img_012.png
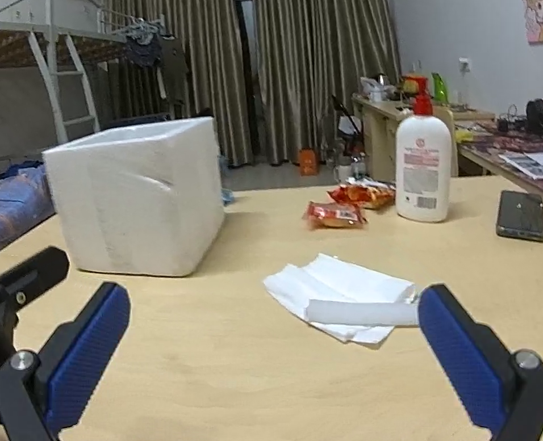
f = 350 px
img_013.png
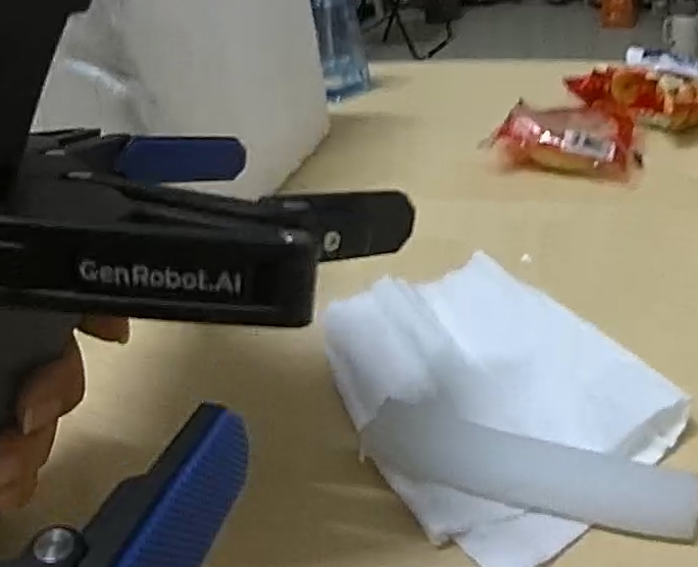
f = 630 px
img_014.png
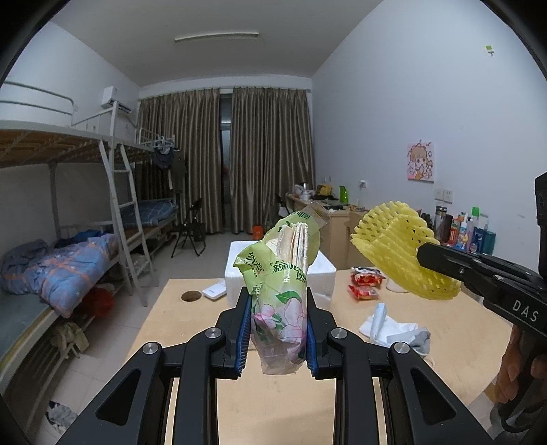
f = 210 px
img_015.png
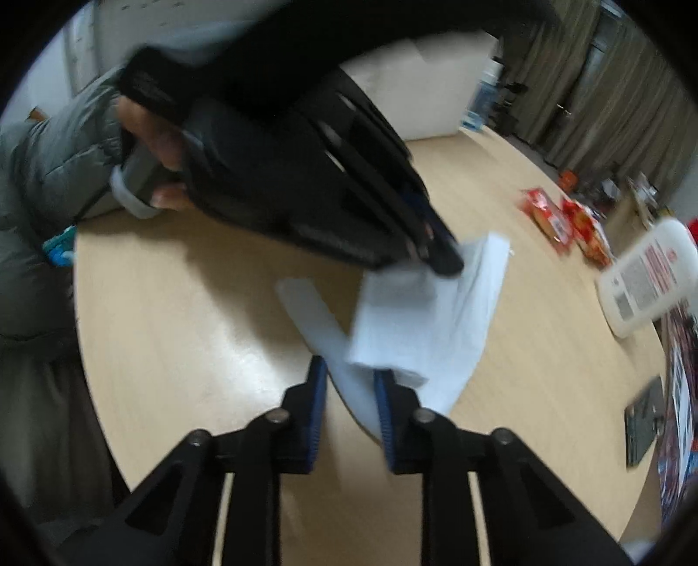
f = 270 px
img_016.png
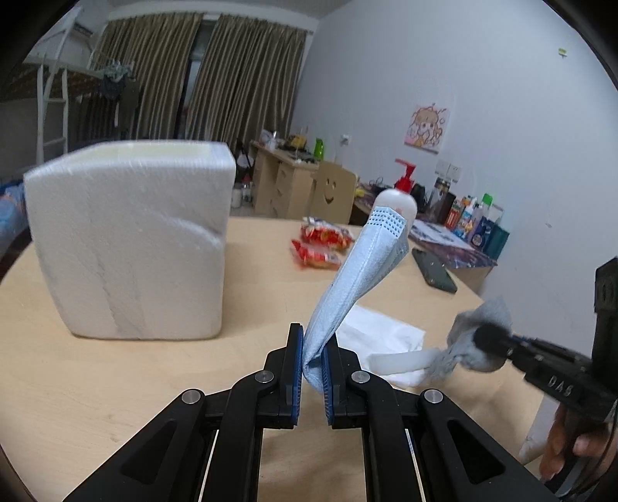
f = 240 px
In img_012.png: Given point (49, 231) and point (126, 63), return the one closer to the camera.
That would be point (49, 231).

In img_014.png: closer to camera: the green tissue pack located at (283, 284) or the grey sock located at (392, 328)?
The green tissue pack is closest.

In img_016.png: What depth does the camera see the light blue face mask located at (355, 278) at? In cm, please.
Looks like 10.4 centimetres.

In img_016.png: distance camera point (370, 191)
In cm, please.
111.4 centimetres.

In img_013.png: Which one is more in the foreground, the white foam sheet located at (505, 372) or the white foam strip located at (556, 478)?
The white foam strip is the nearer one.

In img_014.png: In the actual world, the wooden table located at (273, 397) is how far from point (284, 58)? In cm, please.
365.8 centimetres or so.

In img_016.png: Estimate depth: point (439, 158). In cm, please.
Its depth is about 103.8 centimetres.

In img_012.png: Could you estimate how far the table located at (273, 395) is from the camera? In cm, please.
20.9 centimetres.

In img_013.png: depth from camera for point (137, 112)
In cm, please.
Estimated at 24.8 centimetres.

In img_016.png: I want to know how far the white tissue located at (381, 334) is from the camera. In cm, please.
24.0 centimetres, roughly.

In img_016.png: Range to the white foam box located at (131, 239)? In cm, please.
Depth: 11.7 centimetres.

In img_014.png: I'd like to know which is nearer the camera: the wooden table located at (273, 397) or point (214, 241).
The wooden table located at (273, 397), it seems.

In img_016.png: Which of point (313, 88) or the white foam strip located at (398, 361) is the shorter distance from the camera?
I'd say the white foam strip located at (398, 361).

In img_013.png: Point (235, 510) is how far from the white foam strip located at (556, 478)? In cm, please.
Straight line: 10.0 centimetres.

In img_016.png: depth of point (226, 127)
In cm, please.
About 258.7 centimetres from the camera.

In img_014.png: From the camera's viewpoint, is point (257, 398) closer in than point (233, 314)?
no

